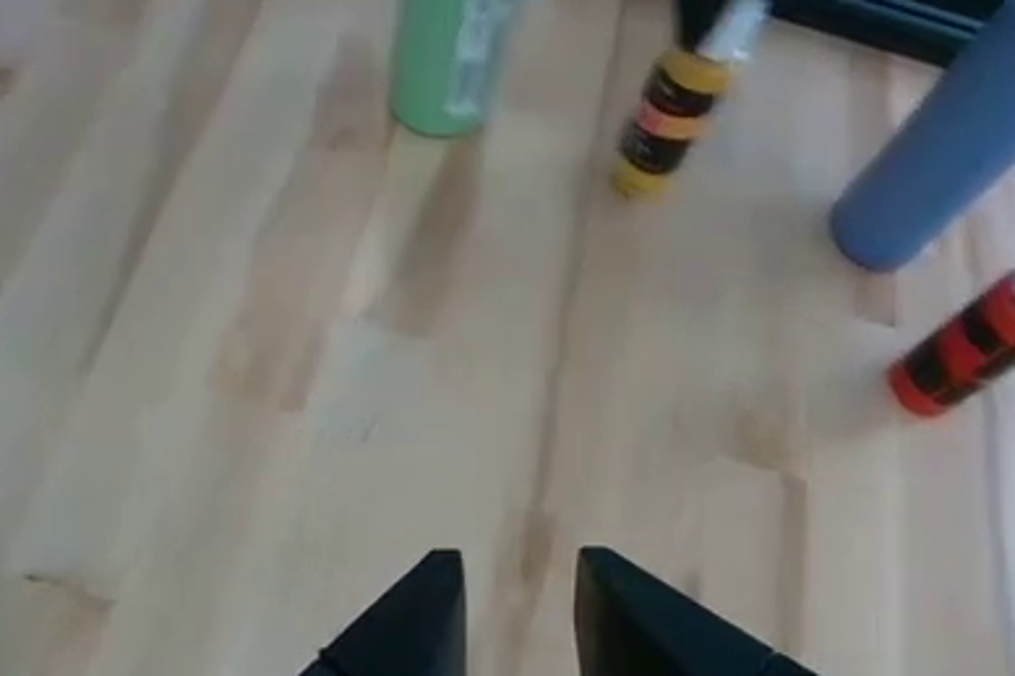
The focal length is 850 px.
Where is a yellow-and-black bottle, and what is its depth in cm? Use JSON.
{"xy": [677, 110], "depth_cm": 37.5}
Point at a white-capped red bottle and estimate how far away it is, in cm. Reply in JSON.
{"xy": [998, 330], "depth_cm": 34.3}
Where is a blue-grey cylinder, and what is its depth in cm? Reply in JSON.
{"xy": [971, 126], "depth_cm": 35.3}
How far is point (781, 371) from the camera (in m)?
0.396
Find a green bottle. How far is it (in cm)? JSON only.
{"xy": [457, 61], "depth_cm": 38.0}
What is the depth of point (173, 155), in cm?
39.3
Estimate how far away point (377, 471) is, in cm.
34.4
